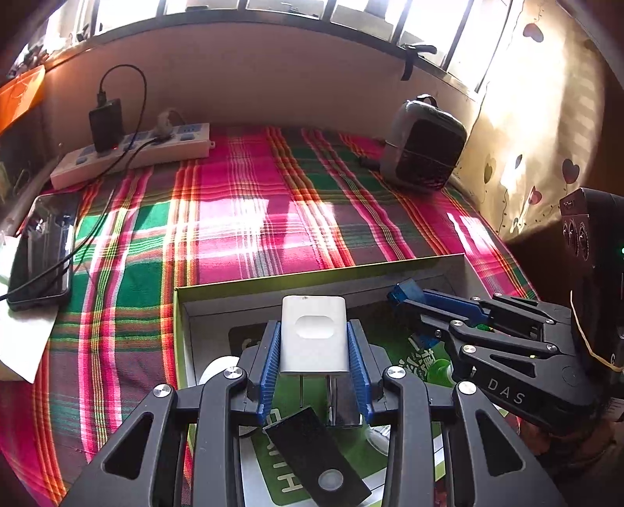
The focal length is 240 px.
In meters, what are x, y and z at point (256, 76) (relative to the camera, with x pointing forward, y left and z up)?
(0.300, 0.090, 0.312)

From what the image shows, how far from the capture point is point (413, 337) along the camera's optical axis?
0.153m

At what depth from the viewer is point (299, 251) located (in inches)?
8.02

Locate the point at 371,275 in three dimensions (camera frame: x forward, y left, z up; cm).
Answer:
(17.0, -4.3, -0.7)

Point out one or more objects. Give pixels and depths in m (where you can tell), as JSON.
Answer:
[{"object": "white plug adapter", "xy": [313, 335], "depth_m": 0.108}, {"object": "black charger", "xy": [107, 126]}, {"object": "black phone", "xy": [43, 249]}, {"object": "black remote-like bar", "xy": [316, 456], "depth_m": 0.091}, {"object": "open green box", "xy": [319, 278], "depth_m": 0.152}, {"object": "small grey fan heater", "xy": [422, 144], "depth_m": 0.269}]

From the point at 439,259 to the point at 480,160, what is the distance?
471 millimetres

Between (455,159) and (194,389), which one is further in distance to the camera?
(455,159)

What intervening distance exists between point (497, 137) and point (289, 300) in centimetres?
61.1

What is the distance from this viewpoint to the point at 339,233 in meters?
0.230

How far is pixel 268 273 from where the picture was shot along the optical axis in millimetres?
183

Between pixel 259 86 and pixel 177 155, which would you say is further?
pixel 259 86

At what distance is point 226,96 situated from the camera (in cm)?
31.1

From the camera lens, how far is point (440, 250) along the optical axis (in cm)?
25.8

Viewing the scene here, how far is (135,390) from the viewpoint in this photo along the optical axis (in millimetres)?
104

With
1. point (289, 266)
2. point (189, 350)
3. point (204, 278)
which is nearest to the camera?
point (189, 350)

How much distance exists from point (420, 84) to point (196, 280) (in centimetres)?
53.1

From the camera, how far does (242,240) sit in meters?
0.196

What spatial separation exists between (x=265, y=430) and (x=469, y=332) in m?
0.118
